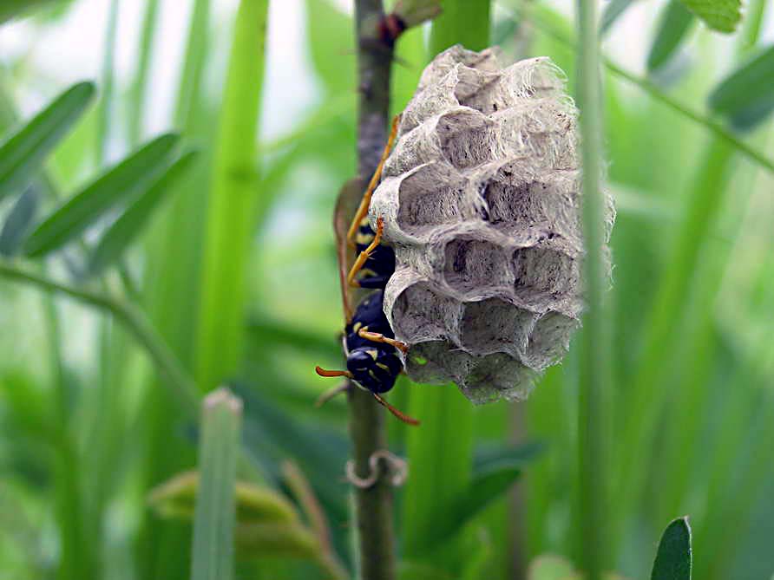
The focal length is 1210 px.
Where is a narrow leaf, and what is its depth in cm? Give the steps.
Position in the image: (101, 196)
Opposite edges: (26, 253), (177, 137)
Span in the image = sqrt((177 - 26)^2 + (253 - 137)^2) = 190 px
Real span ≈ 1.4 cm
Depth = focal length * real span / span in the image = 1210 * 1.4 / 190 = 8.9 cm
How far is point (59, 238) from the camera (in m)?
0.093
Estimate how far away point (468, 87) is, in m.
0.074
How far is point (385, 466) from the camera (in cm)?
8.0
